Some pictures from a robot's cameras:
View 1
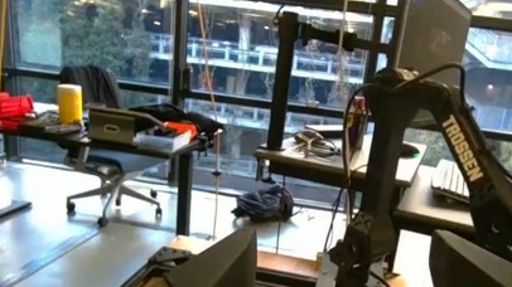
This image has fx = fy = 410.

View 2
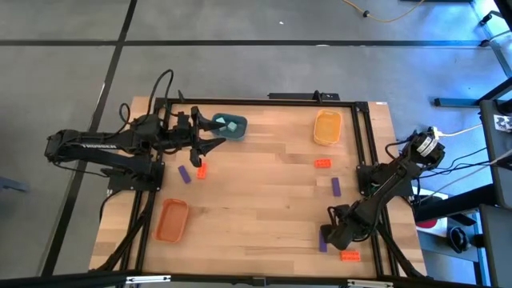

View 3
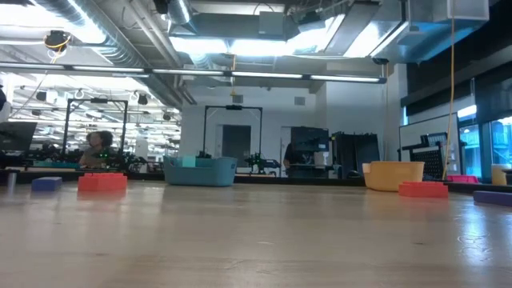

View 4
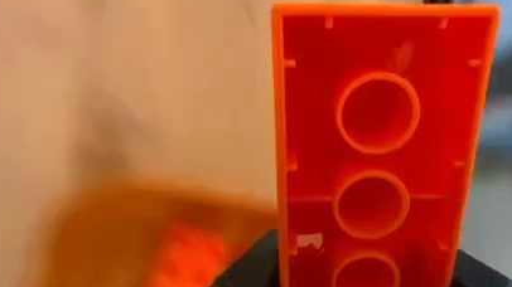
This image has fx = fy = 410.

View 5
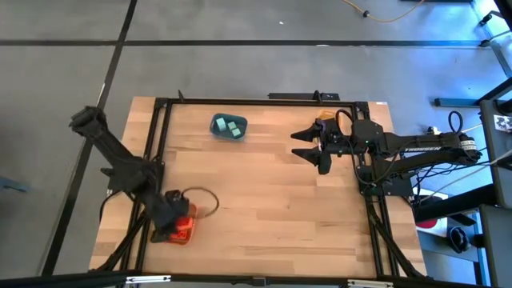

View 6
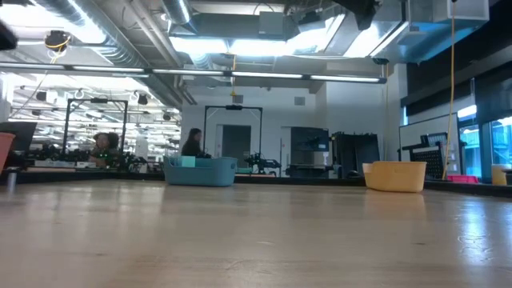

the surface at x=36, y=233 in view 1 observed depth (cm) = 290
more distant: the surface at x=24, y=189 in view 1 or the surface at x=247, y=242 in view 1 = surface at x=24, y=189 in view 1
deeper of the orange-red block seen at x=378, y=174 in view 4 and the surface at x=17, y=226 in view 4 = surface at x=17, y=226 in view 4
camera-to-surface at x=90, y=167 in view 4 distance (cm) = 24
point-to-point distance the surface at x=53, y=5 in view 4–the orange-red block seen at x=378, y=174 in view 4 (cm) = 23
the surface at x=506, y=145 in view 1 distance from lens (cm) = 309
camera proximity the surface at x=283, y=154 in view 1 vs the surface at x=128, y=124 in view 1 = surface at x=283, y=154 in view 1
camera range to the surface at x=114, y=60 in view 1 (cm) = 380
